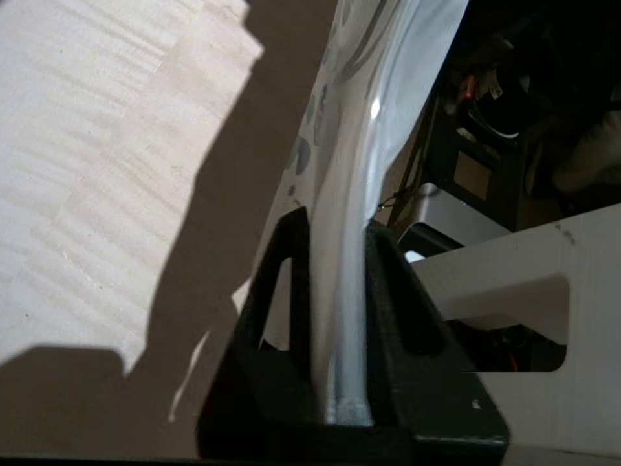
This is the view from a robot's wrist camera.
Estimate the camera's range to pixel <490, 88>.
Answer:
Pixel <490, 88> is at a depth of 19.7 inches.
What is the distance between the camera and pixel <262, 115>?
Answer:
Pixel <262, 115> is at a depth of 10.8 inches.
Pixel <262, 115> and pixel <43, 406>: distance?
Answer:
A straight line from pixel <262, 115> to pixel <43, 406> would be 7.9 inches long.
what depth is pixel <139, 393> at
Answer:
Relative to the camera, pixel <139, 393> sits at a depth of 7.6 inches.
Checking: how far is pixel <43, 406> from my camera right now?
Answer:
Pixel <43, 406> sits 6.8 inches from the camera.
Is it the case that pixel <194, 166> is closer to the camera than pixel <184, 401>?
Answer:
no
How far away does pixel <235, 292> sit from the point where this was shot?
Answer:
Seen from the camera, pixel <235, 292> lies at a depth of 9.2 inches.
